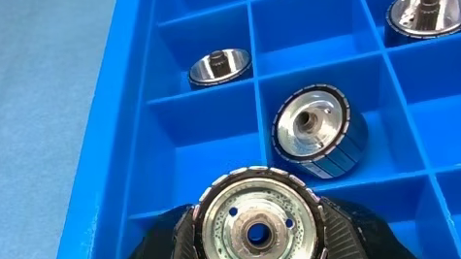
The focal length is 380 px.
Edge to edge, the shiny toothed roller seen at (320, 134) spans 38 millimetres.
